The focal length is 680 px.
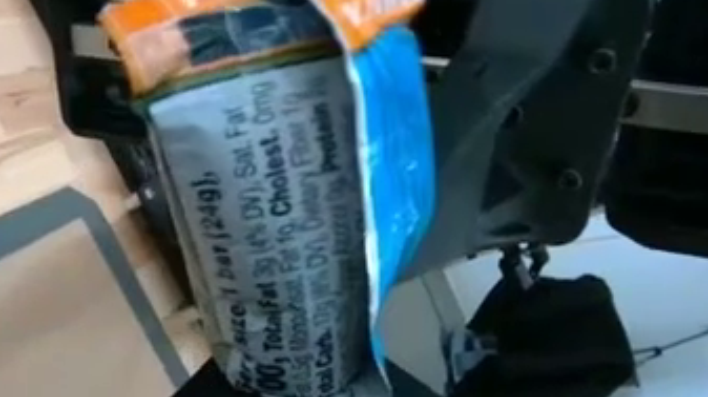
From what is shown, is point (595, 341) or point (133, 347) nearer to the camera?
point (133, 347)

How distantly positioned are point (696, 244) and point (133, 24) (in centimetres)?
14.4

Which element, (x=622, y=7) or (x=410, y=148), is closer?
(x=410, y=148)

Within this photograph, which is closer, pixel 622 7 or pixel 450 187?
pixel 450 187

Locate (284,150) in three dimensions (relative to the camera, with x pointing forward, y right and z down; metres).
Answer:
(0.073, -0.008, -0.005)

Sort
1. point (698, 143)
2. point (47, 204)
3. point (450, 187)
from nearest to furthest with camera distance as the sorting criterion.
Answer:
point (450, 187), point (698, 143), point (47, 204)

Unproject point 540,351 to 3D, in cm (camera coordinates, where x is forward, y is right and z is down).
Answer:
(264.6, 67.9, 57.5)

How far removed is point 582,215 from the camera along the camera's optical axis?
0.518 ft

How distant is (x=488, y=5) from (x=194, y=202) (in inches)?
3.47

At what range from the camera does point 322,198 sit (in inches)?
2.98

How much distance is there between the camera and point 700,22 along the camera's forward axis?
156 mm

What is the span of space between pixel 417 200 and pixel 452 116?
0.117 ft

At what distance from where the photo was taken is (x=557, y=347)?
103.85 inches

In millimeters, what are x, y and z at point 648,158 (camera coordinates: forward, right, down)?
(170, 66, -9)

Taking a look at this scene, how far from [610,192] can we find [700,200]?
0.02 m

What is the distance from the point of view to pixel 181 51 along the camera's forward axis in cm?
6.9

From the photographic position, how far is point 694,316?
4.09 meters

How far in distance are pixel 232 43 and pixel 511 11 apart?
0.08m

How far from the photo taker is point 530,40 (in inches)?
5.36

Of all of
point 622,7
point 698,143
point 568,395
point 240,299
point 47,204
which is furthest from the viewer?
point 568,395

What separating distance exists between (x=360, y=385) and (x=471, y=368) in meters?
2.88

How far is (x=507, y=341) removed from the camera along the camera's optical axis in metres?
2.76

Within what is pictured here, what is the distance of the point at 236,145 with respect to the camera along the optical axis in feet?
0.23
